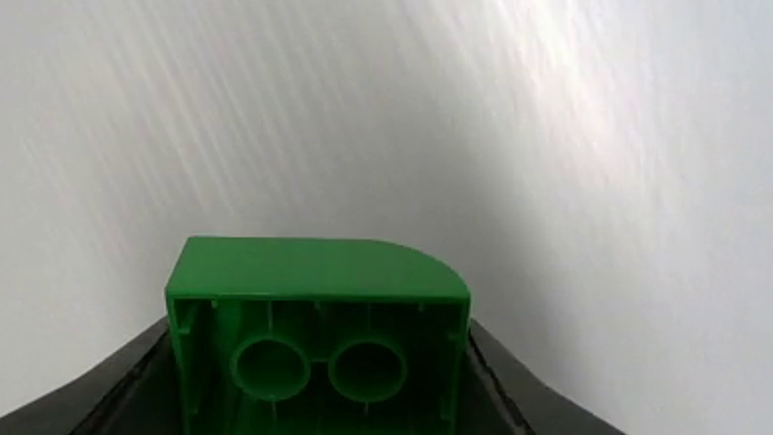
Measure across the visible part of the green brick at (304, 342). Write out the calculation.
Physical size ≈ 4.8 cm
Endpoints: (173, 340), (464, 346)
Size in pixels = √((464 − 173)² + (346 − 340)²) = 291 px
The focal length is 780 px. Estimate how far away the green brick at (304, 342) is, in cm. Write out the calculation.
Distance from the camera = focal length × physical size / size in pixels = 780 × 4.8 / 291 = 12.9 cm
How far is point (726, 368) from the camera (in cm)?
19.5
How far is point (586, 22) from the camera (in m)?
0.185
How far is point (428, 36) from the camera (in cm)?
19.0
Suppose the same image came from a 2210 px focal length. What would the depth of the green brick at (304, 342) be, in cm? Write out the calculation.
Distance from the camera = focal length × physical size / size in pixels = 2210 × 4.8 / 291 = 36.5 cm
